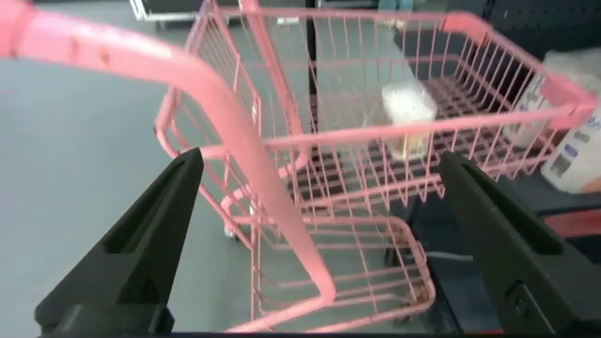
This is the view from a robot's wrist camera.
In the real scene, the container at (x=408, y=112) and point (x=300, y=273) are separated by 0.636 m, point to point.
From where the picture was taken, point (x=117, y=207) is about 1.160 m away.
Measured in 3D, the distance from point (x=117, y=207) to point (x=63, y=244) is 0.199 m.
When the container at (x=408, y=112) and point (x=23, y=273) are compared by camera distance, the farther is point (x=23, y=273).
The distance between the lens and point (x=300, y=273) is 0.906 m.
